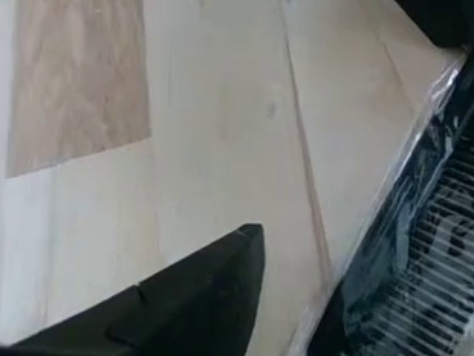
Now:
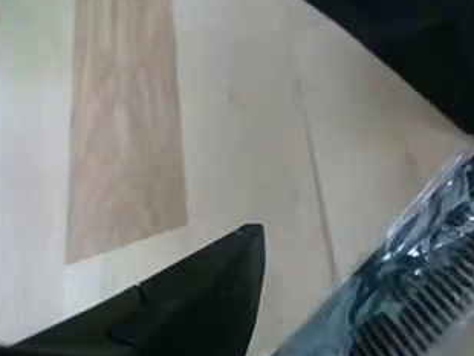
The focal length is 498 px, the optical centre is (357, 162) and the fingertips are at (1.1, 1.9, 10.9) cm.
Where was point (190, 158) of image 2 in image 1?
[154, 67]
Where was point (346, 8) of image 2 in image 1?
out of view
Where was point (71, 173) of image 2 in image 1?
[14, 79]
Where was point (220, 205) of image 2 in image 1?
[188, 119]
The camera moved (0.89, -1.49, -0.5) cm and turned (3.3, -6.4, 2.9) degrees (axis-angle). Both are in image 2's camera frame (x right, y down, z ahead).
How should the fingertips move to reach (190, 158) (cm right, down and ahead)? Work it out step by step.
In image 1: (154, 67)
Lens distortion: small
Without the rotation = (154, 67) rotated by (-3.3, 6.4, -2.9) degrees = (214, 108)
Shift in y = 108 - 158 = -50 px
Pixels from centre = 108 - 162 = -54 px
Depth = (focal length · move down - pixels from centre · move ahead) / shift = (498 · (-1.49) - (-54) · (-0.5)) / (-50) = (-742.02 - 27) / (-50) = -769.02 / (-50) = 15.4 cm
Right of the camera = (x - centre x) · depth / focal length = (190 - 357) · 15.4 / 498 = -5.2 cm
Down from the camera = (y - centre y) · depth / focal length = (158 - 162) · 15.4 / 498 = -0.1 cm
From the fingertips = (right, down, depth) - fingertips = (-5.2, -0.1, 15.4) - (1.1, 1.9, 10.9) = (-6.3, -2.0, 4.5) cm
Would closing now pinch that exact spot? no
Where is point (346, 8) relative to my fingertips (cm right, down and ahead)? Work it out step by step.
In image 1: out of view, so can't triangulate
Depth ≈ 11.7 cm
Right of the camera = (x - centre x) · depth / focal length = (346 - 357) · 11.7 / 498 = -0.3 cm
Down from the camera = (y - centre y) · depth / focal length = (8 - 162) · 11.7 / 498 = -3.6 cm
From the fingertips = (right, down, depth) - fingertips = (-0.3, -3.6, 11.7) - (1.1, 1.9, 10.9) = (-1.4, -5.5, 0.8) cm
Would closing now pinch that exact spot? no
